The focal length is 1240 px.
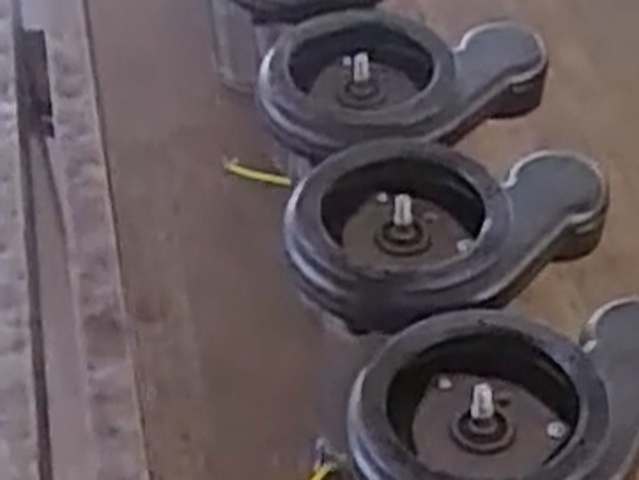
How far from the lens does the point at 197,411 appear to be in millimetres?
781

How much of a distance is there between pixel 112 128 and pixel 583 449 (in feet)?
2.04

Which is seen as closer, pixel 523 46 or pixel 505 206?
pixel 505 206

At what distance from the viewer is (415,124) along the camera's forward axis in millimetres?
695

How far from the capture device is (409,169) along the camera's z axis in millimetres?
662

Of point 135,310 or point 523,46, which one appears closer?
point 523,46

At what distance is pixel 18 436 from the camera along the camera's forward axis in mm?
772

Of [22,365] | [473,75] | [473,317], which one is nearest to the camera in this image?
[473,317]

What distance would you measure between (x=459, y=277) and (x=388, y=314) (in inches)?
1.55

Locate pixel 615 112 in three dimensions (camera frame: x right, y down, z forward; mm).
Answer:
(258, -111, 1067)

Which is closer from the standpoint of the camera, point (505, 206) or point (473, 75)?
point (505, 206)

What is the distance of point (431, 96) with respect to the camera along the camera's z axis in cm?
72.4

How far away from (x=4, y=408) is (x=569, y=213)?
1.313 feet

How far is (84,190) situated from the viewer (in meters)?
0.98

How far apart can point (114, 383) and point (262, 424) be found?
104 mm

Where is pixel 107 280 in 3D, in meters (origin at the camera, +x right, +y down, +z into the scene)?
(-0.150, 0.029, 0.884)

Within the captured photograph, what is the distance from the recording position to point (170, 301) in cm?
85.2

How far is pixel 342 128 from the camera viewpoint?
2.298ft

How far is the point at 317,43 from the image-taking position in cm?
74.6

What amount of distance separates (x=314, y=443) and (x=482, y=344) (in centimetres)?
19.2

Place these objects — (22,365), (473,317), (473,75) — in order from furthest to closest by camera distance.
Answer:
(22,365)
(473,75)
(473,317)

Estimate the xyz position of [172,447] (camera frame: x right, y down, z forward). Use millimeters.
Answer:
(-89, 126, 757)

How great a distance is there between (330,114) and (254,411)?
0.626ft
